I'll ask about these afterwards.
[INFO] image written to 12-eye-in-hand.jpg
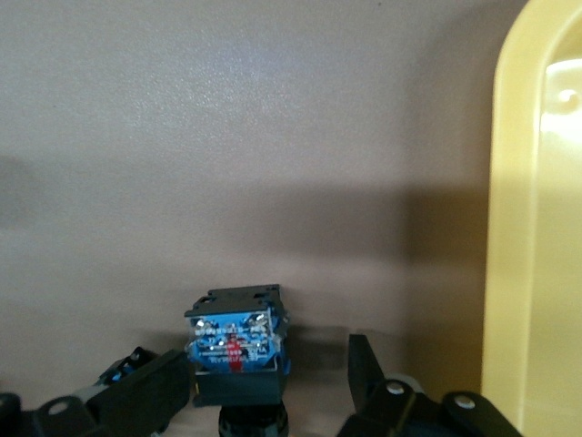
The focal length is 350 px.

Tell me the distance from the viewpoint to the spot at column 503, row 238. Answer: 0.113 metres
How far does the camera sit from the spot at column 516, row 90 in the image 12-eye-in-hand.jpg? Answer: 0.105 metres
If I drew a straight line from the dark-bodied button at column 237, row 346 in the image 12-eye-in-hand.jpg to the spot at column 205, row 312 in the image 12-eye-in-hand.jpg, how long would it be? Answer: 0.018 metres
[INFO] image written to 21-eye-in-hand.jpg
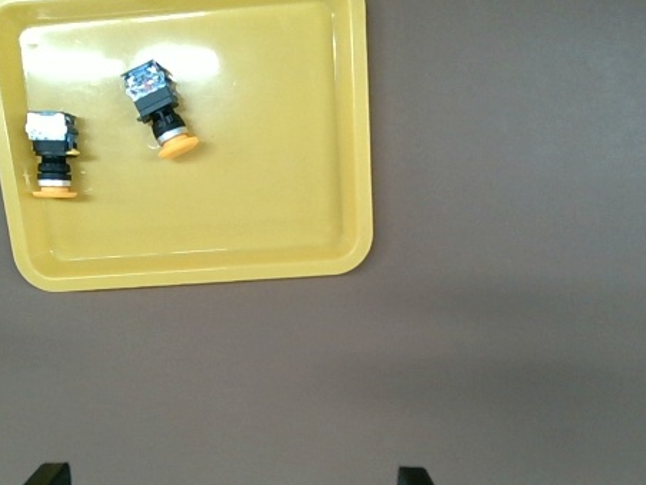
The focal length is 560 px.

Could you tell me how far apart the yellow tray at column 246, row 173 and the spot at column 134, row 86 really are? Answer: 0.125 metres
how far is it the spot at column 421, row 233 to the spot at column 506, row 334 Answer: 0.134 metres
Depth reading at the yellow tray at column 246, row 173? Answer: 0.523 metres
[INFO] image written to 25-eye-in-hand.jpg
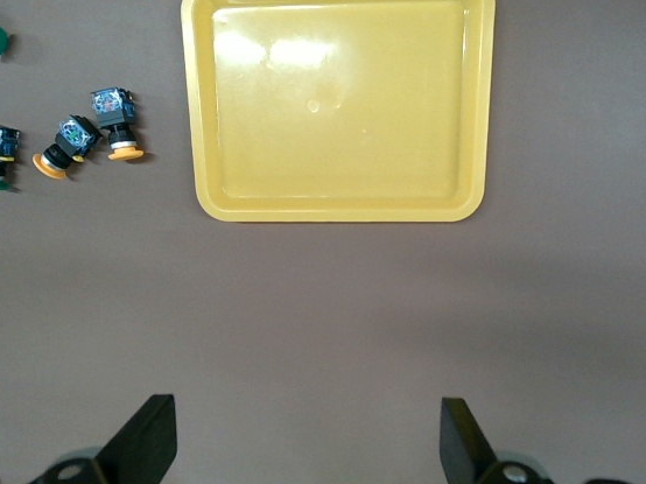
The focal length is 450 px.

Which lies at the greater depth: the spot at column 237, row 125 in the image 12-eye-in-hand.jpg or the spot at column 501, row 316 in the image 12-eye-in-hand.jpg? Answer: the spot at column 237, row 125 in the image 12-eye-in-hand.jpg
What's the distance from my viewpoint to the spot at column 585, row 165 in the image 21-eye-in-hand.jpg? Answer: 0.537 metres
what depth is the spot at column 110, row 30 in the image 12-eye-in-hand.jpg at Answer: 0.145 metres
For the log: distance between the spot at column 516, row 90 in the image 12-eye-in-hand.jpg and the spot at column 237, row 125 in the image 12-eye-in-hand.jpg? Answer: 0.100 metres
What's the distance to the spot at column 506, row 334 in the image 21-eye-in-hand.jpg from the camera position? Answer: 0.557 metres
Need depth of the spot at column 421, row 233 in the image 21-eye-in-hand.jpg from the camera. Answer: 0.538 metres
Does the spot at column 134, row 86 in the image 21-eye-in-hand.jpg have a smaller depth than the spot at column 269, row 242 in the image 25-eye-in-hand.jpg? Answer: yes
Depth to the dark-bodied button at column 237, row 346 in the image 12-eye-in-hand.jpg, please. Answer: 0.132 metres
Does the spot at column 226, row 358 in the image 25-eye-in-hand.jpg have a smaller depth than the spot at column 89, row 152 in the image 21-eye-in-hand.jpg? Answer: no
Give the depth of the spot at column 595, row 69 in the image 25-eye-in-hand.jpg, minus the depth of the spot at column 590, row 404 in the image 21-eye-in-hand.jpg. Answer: -0.088 metres
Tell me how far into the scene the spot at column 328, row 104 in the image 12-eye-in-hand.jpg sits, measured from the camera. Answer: 0.142 metres
